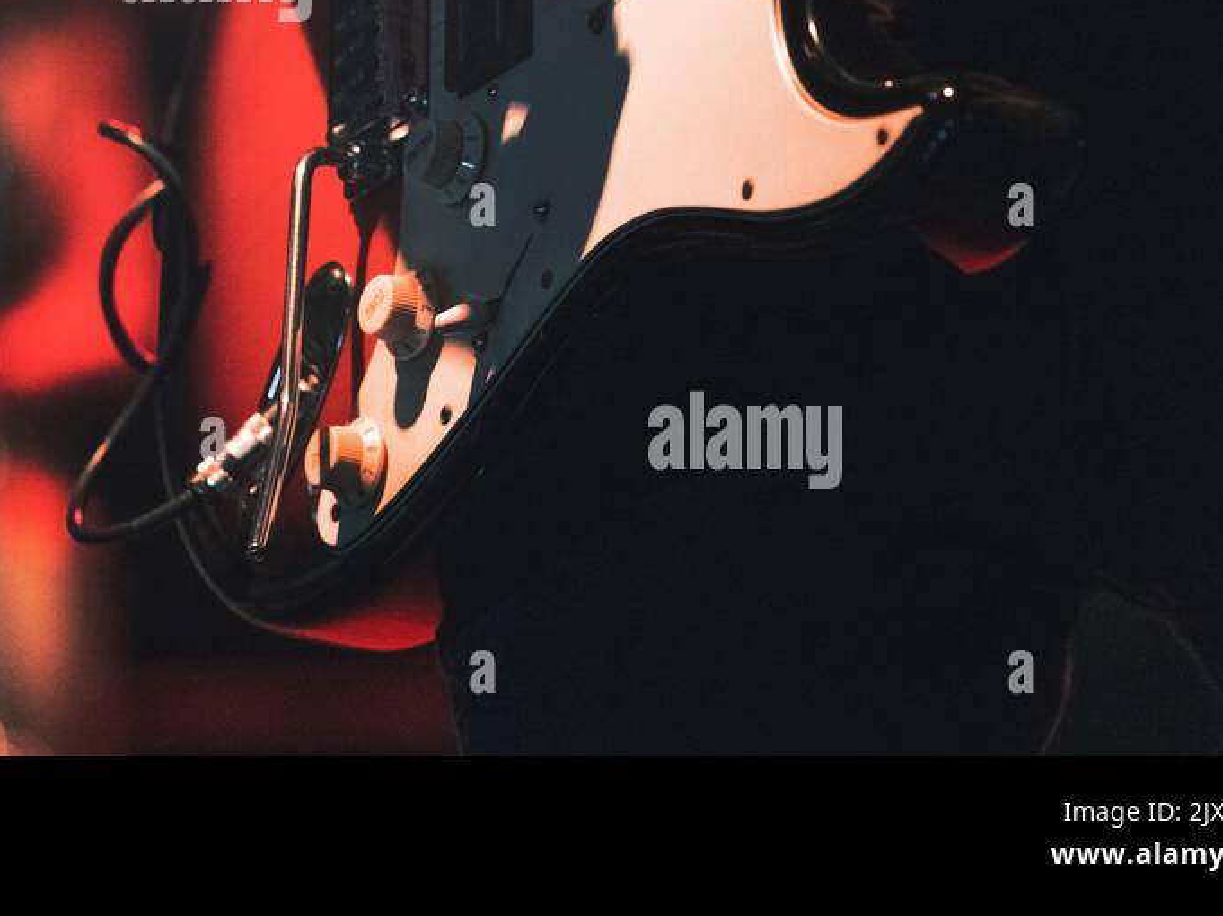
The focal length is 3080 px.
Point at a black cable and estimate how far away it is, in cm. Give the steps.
Location: (169, 325)
Endpoints: (123, 536), (166, 153)
Size in the image = √((166 − 123)² + (536 − 153)²) = 385 px
Actual size ≈ 11.9 cm
Depth = focal length × actual size ÷ size in the image = 3080 × 11.9 ÷ 385 = 95.2 cm
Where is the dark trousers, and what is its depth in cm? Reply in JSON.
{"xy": [889, 545], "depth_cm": 80.3}
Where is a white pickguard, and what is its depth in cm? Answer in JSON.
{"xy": [656, 44], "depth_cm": 80.1}
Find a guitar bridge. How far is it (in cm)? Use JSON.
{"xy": [376, 61], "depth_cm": 90.4}
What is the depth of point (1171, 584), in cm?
75.3
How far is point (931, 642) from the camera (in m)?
0.798
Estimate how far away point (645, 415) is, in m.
0.816
